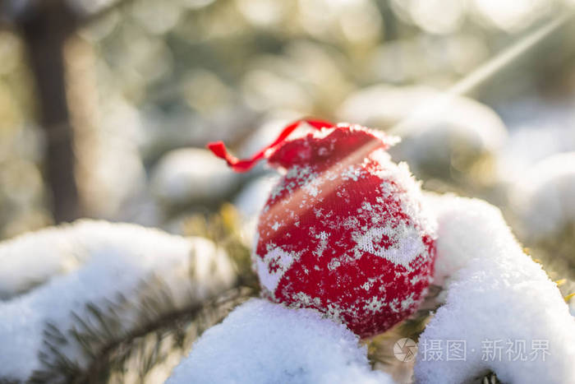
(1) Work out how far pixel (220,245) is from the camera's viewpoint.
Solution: ~283 mm
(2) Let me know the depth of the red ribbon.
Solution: ~244 mm
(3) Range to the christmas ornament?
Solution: ~226 mm
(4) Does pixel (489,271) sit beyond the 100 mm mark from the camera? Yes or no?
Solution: yes
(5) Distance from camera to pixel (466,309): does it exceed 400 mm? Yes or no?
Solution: no
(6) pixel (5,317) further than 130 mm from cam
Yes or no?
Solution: yes
